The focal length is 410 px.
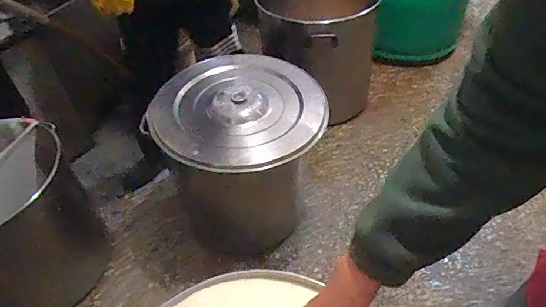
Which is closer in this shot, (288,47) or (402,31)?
(288,47)

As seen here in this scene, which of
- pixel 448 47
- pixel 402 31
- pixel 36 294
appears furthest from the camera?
pixel 448 47

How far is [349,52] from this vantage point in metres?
1.66

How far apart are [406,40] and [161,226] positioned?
1438 mm

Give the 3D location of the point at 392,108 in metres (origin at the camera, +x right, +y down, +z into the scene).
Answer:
(0.533, -0.201, 1.841)

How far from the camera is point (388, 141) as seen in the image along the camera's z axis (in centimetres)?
169.0

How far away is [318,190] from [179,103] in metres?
0.65

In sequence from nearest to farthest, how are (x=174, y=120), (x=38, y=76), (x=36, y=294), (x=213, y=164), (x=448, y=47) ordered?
(x=213, y=164), (x=174, y=120), (x=36, y=294), (x=38, y=76), (x=448, y=47)

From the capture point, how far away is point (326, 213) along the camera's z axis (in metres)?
1.46

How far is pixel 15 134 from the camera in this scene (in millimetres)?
1223

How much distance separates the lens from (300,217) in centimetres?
147.0

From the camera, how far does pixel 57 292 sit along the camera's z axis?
1347mm

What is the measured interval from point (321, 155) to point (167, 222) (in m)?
0.65

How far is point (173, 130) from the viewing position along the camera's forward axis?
1101 mm

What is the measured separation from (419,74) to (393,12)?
36.0 centimetres

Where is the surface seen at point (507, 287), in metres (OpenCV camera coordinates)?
(0.713, 0.407, 1.251)

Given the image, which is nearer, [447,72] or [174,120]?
[174,120]

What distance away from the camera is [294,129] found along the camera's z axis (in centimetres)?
110.2

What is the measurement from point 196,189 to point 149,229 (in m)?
0.23

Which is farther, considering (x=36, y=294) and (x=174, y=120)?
(x=36, y=294)

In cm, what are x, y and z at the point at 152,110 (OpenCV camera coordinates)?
(-33.6, -12.0, 114.2)

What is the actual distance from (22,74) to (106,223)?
59.0 centimetres

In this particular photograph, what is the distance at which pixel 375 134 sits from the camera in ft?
5.68
